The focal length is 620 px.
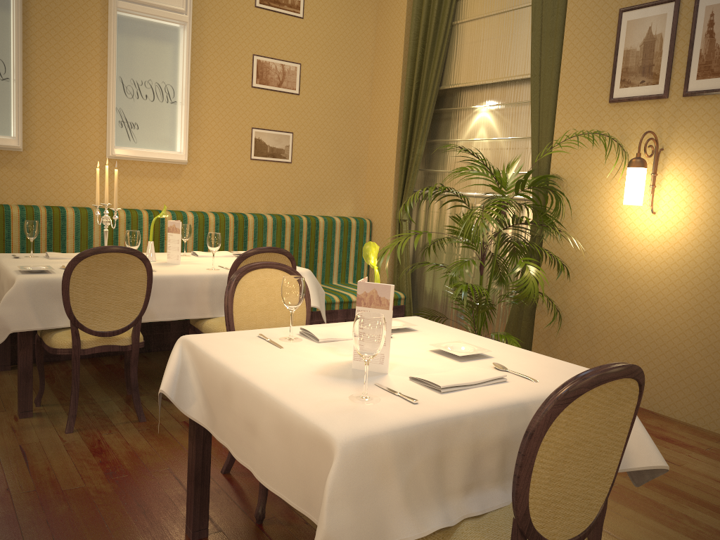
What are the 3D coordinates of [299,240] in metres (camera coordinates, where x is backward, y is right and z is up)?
(-6.01, -0.59, 0.28)

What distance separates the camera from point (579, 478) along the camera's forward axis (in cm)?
149

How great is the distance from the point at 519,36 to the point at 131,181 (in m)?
3.41

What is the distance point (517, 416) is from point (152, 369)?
3146 millimetres

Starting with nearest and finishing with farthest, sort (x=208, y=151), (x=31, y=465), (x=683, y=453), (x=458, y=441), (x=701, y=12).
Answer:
(x=458, y=441) → (x=31, y=465) → (x=683, y=453) → (x=701, y=12) → (x=208, y=151)

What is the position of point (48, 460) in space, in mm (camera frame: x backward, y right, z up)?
(-2819, -1406, -863)

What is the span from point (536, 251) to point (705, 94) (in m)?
1.43

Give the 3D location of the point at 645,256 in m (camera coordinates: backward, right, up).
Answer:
(-4.10, 1.87, 0.09)

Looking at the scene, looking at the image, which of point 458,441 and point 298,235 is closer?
point 458,441

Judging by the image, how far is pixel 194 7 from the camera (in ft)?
17.4

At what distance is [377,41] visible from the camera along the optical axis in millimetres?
6388

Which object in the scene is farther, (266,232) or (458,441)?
(266,232)

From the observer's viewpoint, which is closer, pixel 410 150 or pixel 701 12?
pixel 701 12

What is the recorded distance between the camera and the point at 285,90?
19.4 ft

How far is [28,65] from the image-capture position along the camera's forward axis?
4.66 metres

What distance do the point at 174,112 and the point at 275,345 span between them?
388 cm

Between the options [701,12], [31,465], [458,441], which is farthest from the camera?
[701,12]

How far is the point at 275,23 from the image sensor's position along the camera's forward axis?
5.75m

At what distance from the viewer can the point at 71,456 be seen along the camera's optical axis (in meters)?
2.88

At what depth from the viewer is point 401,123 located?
6.16 metres

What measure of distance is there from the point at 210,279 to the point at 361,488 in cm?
254

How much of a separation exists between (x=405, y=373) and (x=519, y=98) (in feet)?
12.8

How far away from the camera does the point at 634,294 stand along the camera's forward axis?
4159 mm
